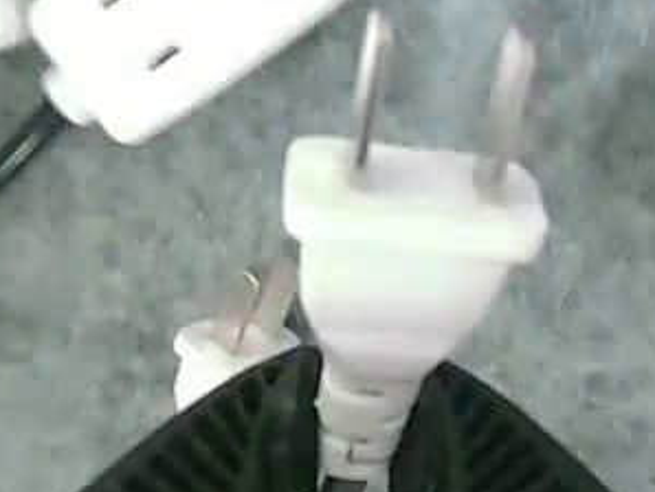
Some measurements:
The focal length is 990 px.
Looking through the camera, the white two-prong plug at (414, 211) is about 8.4cm away.
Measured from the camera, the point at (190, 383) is 19.0cm away.
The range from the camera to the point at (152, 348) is 20.0cm.
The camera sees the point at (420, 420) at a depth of 11.8cm.
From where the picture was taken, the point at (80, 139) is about 18.8cm away.
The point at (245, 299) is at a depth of 19.5cm.
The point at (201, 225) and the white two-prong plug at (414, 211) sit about 11.2cm from each other.
